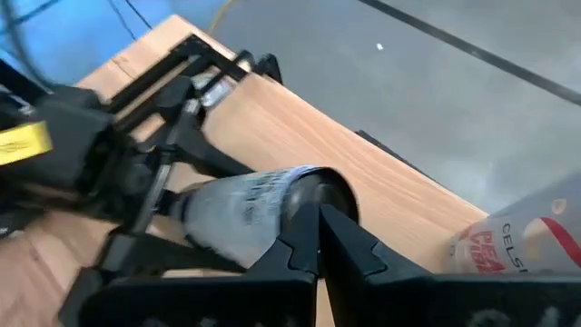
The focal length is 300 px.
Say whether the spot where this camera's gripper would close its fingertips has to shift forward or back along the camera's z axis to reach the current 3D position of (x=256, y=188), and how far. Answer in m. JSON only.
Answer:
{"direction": "forward", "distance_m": 0.035}

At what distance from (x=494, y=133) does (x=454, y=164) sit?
10.34 inches

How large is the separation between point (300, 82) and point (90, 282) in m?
1.550

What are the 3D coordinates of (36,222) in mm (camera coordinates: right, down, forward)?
(-405, 91, 454)

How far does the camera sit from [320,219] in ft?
0.297

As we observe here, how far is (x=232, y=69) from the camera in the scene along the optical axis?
0.368m

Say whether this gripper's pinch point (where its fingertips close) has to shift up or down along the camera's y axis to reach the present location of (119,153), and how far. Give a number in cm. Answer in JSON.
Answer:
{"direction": "up", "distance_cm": 2.5}

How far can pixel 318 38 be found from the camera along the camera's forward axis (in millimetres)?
1741

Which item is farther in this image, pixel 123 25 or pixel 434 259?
pixel 123 25

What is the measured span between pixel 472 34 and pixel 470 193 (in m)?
0.955

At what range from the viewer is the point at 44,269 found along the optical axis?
0.420 m

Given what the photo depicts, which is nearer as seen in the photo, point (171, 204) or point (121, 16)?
point (171, 204)

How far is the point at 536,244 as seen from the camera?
0.130 m

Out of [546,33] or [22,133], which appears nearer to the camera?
[22,133]

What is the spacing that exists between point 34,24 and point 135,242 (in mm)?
2668

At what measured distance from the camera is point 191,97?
8.83 inches

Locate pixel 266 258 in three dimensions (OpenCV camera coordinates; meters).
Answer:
(-0.007, 0.021, 0.065)

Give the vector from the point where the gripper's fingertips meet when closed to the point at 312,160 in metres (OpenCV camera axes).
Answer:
(0.006, -0.021, 0.183)

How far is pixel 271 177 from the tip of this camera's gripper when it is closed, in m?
0.040

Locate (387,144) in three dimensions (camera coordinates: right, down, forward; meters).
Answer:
(0.430, -0.087, 1.395)

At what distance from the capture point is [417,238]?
9.92 inches

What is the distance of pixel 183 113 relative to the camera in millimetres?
215

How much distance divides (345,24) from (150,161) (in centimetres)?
180.8

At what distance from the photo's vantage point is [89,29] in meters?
1.908

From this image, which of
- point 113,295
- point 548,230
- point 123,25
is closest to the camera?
point 113,295

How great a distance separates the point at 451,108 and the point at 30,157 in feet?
5.237

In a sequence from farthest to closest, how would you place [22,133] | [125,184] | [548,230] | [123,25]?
[123,25] > [125,184] > [22,133] > [548,230]
